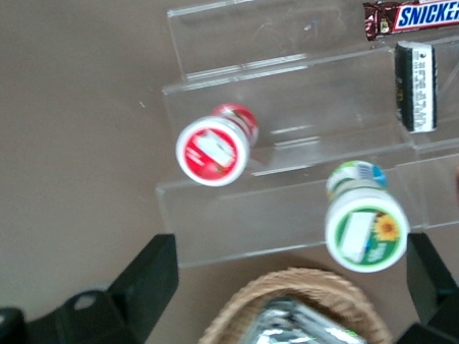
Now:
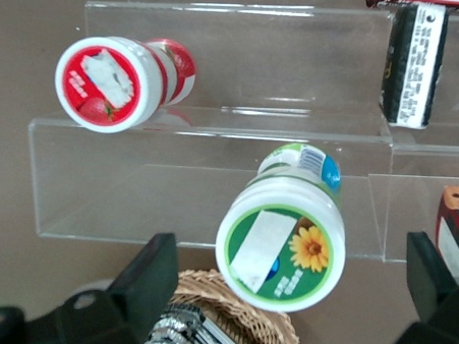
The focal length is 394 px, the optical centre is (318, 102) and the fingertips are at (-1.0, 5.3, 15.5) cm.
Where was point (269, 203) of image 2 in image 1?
[355, 207]
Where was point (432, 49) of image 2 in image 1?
[428, 75]
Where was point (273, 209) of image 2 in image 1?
[358, 210]
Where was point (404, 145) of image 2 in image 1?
[423, 144]
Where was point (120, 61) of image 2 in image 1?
[220, 135]
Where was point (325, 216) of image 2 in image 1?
[390, 207]
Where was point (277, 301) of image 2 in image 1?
[371, 265]
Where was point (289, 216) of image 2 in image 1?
[369, 212]
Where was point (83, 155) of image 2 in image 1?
[195, 203]
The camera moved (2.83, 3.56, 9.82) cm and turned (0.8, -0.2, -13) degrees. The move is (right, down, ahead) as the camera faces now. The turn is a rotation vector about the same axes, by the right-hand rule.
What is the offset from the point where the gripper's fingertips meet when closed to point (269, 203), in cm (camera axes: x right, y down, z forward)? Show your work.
Same point in image 1: (355, 207)
Lens distortion: small
Without the rotation = (355, 207) rotated by (-0.8, 0.2, 13) degrees = (331, 219)
Parallax in x = 331 − 269 = 62 px
Pixels from centre = 331 − 318 = 13 px
Depth = (focal length × move right − pixels from centre × move ahead) ÷ parallax = (394 × 2.83 − 13 × 9.82) ÷ 62 = (1115.02 − 127.66) ÷ 62 = 987.36 ÷ 62 = 15.9 cm
Right of the camera = (x − centre x) × depth ÷ focal length = (269 − 318) × 15.9 ÷ 394 = -2.0 cm
Down from the camera = (y − centre y) × depth ÷ focal length = (203 − 102) × 15.9 ÷ 394 = 4.1 cm
From the fingertips = (right, down, depth) − fingertips = (-2.0, 4.1, 15.9) − (-1.0, 5.3, 15.5) = (-1.0, -1.2, 0.4) cm
Between the fingers? maybe
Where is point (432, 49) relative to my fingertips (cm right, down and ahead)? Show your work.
Same point in image 1: (428, 75)
Lens distortion: small
Without the rotation = (428, 75) rotated by (-0.8, 0.2, 13) degrees = (432, 106)
Parallax in y = 106 − 49 = 57 px
Pixels from centre = 106 − 102 = 4 px
Depth = (focal length × move down − pixels from centre × move ahead) ÷ parallax = (394 × 3.56 − 4 × 9.82) ÷ 57 = (1402.64 − 39.28) ÷ 57 = 1363.36 ÷ 57 = 23.9 cm
Right of the camera = (x − centre x) × depth ÷ focal length = (432 − 318) × 23.9 ÷ 394 = 6.9 cm
Down from the camera = (y − centre y) × depth ÷ focal length = (49 − 102) × 23.9 ÷ 394 = -3.2 cm
From the fingertips = (right, down, depth) − fingertips = (6.9, -3.2, 23.9) − (-1.0, 5.3, 15.5) = (7.9, -8.5, 8.4) cm
Between the fingers? no
